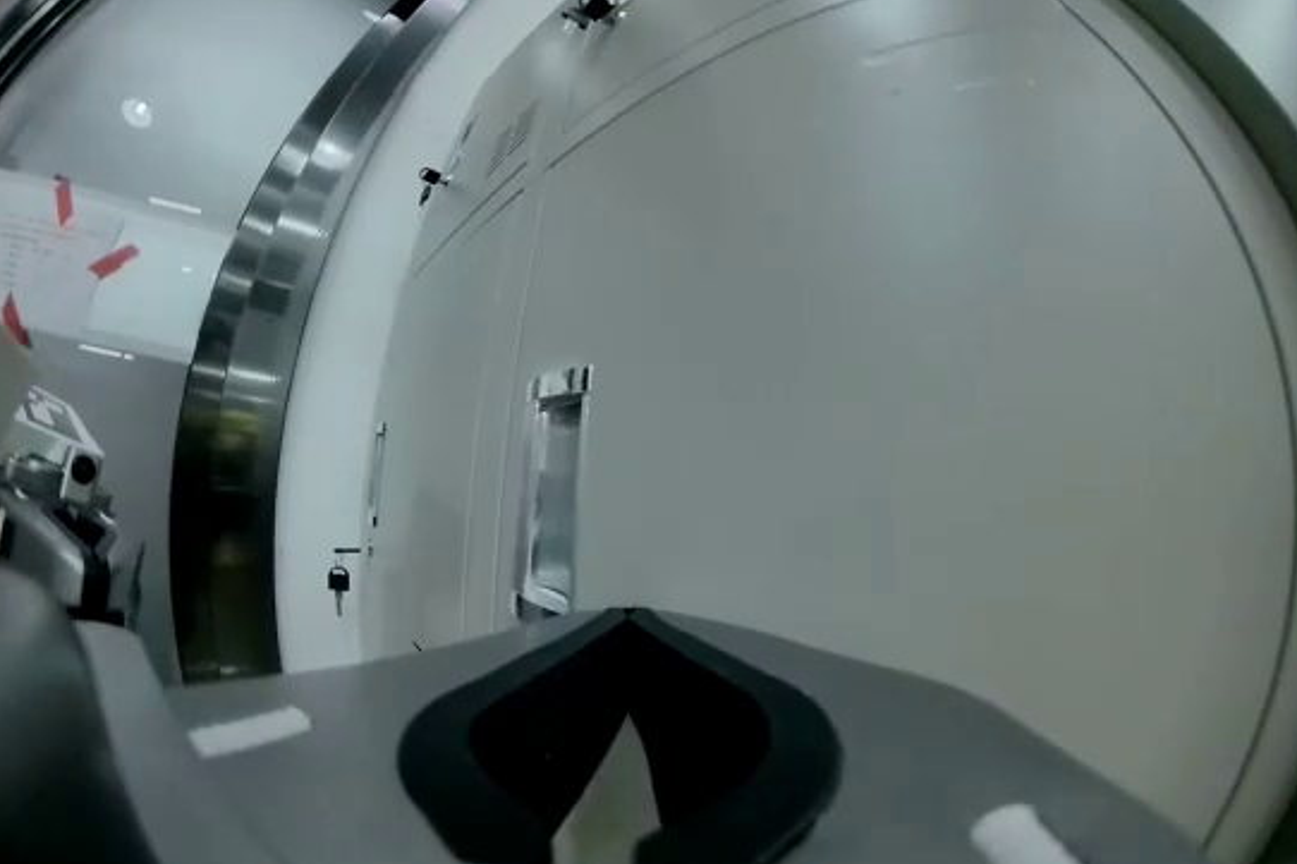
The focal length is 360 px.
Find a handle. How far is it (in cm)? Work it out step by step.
Pixel: (551, 489)
Endpoints: (545, 612), (562, 369)
Apparent size = sqrt((562 - 545)^2 + (612 - 369)^2) = 244 px
Actual size ≈ 10.2 cm
Distance = focal length * actual size / apparent size = 360 * 10.2 / 244 = 15.0 cm
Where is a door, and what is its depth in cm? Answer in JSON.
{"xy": [903, 305], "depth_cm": 7.4}
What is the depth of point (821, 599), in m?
0.08
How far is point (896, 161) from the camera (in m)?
0.07
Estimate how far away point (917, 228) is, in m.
0.07
